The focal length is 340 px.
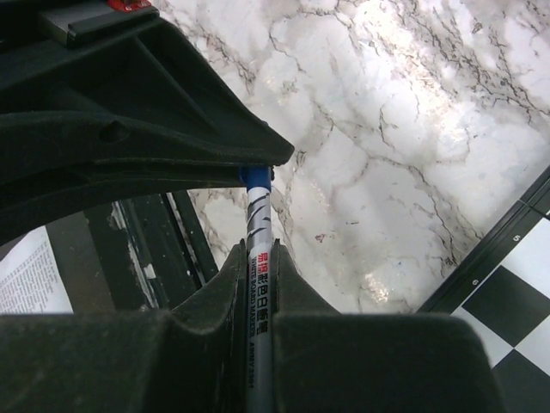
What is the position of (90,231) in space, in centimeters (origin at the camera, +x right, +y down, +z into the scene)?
(-22.9, 2.8, 41.2)

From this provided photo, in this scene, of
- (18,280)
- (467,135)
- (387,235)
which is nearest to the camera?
(467,135)

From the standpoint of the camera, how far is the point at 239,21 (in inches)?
12.26

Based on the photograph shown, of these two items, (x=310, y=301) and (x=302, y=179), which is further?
(x=302, y=179)

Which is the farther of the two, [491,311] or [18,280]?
[18,280]

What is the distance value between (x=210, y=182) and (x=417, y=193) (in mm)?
161

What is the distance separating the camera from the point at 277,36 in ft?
0.962

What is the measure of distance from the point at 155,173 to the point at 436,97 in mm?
201

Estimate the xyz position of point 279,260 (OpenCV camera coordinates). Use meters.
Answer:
(0.001, 0.018, 0.118)

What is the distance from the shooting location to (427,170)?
23.9 cm

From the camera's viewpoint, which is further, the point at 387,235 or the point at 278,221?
the point at 278,221

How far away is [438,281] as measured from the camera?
0.775 feet

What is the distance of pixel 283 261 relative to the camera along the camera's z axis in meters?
0.117

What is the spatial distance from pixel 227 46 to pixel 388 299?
0.870 feet

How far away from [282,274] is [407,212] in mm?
171

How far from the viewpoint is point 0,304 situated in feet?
1.678

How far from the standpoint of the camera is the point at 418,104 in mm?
241

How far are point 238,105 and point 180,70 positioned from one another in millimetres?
29

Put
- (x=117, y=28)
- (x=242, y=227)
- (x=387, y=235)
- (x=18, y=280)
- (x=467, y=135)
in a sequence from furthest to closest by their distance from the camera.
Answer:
(x=18, y=280), (x=242, y=227), (x=387, y=235), (x=467, y=135), (x=117, y=28)

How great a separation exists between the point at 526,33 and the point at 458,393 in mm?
260

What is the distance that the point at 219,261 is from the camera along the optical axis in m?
0.324

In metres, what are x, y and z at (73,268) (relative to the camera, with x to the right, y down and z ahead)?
(-0.261, 0.077, 0.428)

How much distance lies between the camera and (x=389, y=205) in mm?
251
